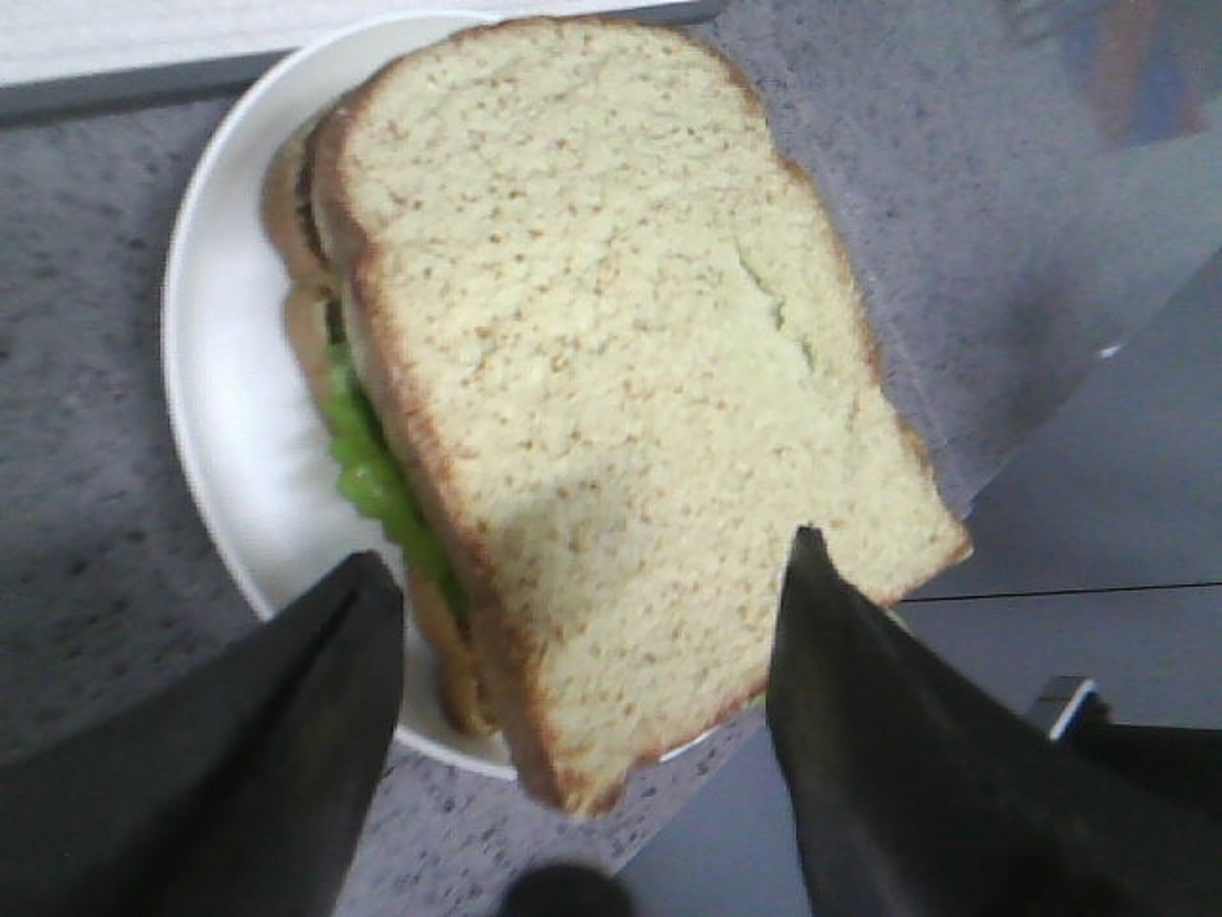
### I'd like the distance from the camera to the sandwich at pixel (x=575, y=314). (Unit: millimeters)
About 181 millimeters.

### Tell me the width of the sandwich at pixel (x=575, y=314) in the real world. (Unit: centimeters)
About 12.0 centimeters.

